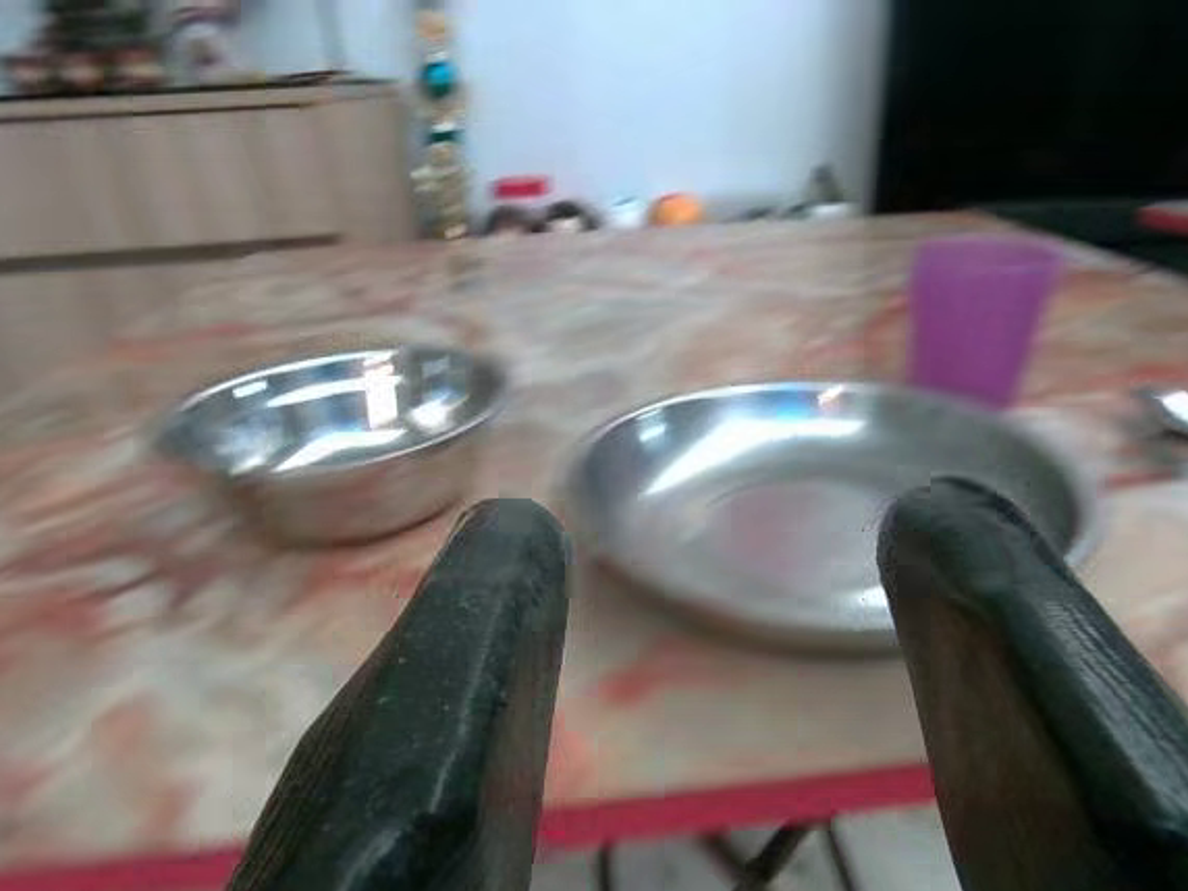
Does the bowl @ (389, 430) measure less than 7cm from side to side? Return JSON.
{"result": false}
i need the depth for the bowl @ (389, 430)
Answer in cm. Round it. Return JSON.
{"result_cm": 40}
